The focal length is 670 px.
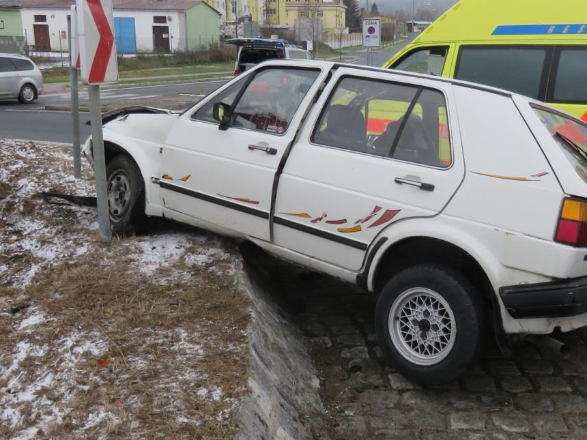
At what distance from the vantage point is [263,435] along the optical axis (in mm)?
2988

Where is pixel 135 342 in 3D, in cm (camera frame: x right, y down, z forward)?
(-83, 65, 367)

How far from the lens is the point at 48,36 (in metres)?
57.9

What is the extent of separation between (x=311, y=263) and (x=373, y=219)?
2.14 ft

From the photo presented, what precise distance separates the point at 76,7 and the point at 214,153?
1471 millimetres

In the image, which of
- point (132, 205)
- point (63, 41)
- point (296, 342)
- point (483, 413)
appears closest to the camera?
point (483, 413)

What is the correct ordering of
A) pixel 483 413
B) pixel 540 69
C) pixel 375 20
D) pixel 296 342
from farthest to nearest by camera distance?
1. pixel 375 20
2. pixel 540 69
3. pixel 296 342
4. pixel 483 413

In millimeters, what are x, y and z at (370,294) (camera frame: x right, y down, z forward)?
(629, 598, 5329)

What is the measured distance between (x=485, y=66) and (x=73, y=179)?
176 inches

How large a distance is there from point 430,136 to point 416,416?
1.60m

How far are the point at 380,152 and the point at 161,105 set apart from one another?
1631cm

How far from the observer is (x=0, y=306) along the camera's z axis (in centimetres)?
406

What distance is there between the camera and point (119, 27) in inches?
2153

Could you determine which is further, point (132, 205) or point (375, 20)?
point (375, 20)

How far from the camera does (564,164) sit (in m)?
3.45

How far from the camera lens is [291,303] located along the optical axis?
16.7 ft

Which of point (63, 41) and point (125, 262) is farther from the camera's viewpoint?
point (63, 41)

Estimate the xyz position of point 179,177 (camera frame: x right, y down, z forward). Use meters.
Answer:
(-0.85, -0.33, 5.12)

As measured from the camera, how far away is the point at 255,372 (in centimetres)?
344

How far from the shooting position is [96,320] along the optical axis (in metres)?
3.91

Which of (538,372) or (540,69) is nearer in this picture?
(538,372)

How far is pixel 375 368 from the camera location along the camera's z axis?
417 centimetres

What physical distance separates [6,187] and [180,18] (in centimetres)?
5183
